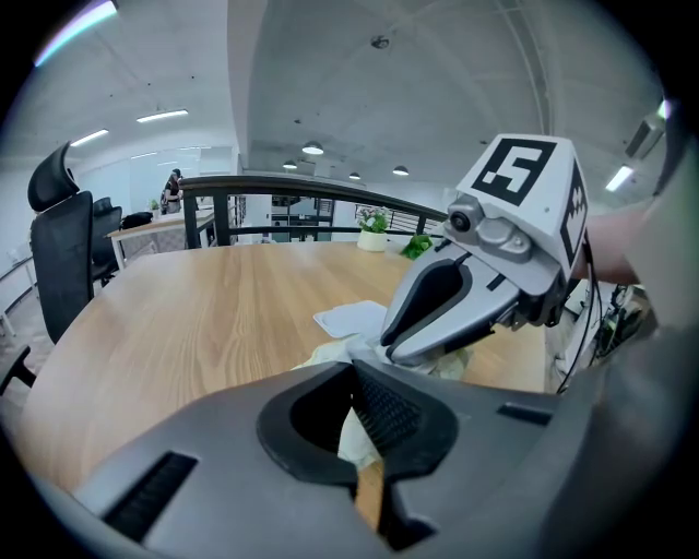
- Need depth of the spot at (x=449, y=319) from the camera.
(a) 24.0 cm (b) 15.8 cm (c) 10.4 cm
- (c)
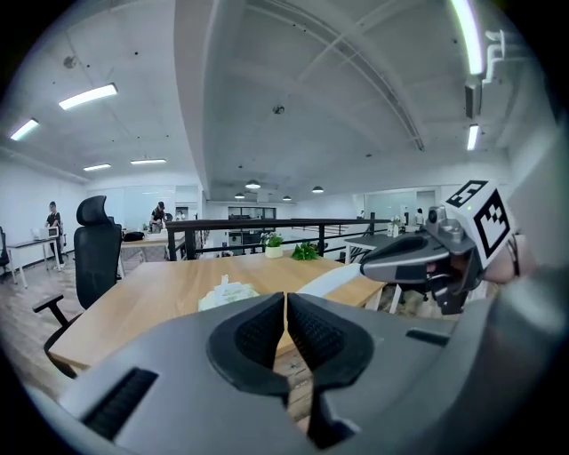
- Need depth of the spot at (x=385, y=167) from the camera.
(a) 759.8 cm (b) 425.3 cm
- (b)
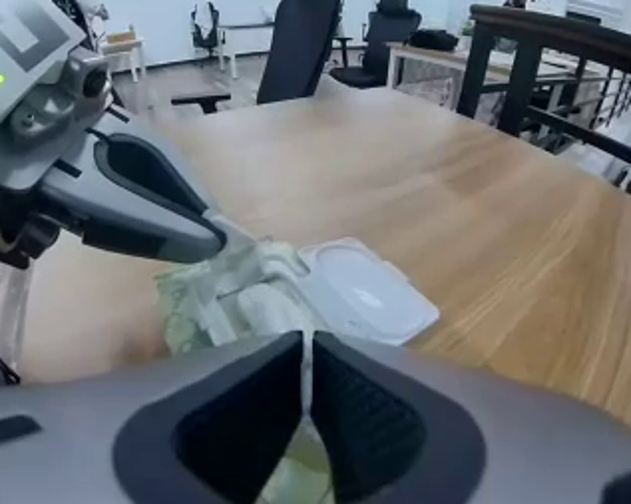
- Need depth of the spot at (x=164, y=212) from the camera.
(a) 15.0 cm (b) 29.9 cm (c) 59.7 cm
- (a)
